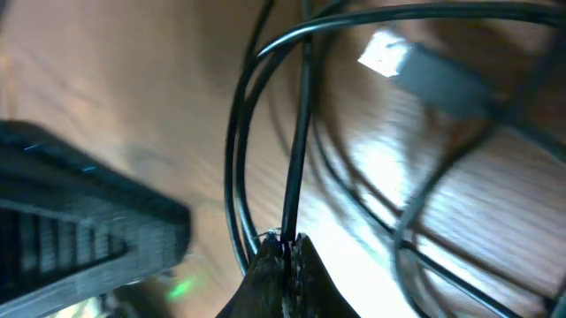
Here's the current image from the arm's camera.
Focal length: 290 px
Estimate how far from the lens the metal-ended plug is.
0.125 meters.

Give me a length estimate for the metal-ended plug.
0.053 meters.

